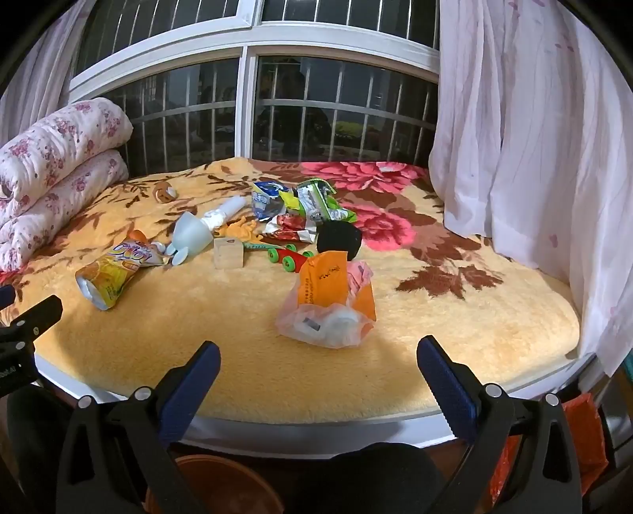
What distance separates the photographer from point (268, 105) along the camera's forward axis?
2.247 feet

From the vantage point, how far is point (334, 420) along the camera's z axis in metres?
0.17

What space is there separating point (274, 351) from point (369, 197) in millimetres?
480

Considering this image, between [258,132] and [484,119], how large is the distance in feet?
2.37

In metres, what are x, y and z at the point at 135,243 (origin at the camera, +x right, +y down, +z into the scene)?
(-0.249, -0.042, 0.261)

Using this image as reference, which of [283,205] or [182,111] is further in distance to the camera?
[182,111]

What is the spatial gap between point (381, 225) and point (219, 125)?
2.302 ft

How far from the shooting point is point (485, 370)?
181mm

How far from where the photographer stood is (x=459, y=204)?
1.525 ft

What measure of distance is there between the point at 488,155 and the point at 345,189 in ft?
1.30

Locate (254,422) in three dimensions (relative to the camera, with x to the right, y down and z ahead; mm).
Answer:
(-54, 125, 174)

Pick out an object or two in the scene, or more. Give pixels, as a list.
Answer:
- orange-and-clear wrapper [330,305]

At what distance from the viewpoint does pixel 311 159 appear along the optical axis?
2.694 feet

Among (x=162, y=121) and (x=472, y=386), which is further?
(x=162, y=121)

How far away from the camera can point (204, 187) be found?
537 millimetres

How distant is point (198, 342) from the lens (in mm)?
189

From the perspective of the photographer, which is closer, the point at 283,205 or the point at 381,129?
the point at 283,205

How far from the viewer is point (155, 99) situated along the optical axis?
59.1 centimetres
